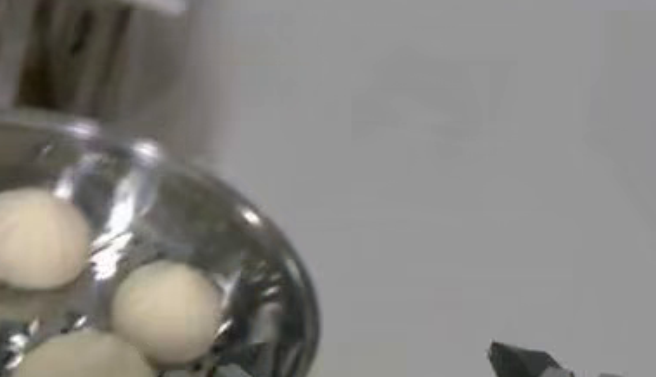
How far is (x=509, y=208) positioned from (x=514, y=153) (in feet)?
0.155

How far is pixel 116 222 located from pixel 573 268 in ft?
1.204

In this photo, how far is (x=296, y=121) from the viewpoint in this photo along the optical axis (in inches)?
31.01

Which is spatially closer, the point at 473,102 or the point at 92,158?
the point at 92,158

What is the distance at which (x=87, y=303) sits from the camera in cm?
39.6

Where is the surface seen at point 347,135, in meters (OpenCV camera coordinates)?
(0.024, -0.062, 0.682)

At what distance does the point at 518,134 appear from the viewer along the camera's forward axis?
0.473m

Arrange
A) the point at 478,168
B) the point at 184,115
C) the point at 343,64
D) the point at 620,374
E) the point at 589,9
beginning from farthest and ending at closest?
the point at 184,115 > the point at 343,64 > the point at 478,168 > the point at 589,9 > the point at 620,374

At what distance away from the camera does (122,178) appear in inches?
18.91

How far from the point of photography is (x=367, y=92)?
665mm

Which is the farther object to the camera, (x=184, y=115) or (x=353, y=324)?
(x=184, y=115)

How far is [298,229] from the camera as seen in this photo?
0.731 metres

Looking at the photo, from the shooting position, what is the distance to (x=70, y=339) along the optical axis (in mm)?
308

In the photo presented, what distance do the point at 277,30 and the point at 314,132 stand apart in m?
0.230

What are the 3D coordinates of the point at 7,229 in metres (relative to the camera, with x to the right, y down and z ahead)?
(-0.206, 0.027, 0.374)

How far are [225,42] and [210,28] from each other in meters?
0.104

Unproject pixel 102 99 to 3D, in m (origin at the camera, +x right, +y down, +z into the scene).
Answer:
(-0.622, -0.245, 1.623)

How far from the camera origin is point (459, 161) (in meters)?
0.522

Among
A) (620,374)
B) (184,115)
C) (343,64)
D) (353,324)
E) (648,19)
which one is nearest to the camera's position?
(620,374)

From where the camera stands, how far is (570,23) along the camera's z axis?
0.455 m

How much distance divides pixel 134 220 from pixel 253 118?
1.424 ft

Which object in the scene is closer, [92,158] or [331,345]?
[92,158]

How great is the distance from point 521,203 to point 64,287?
351 millimetres
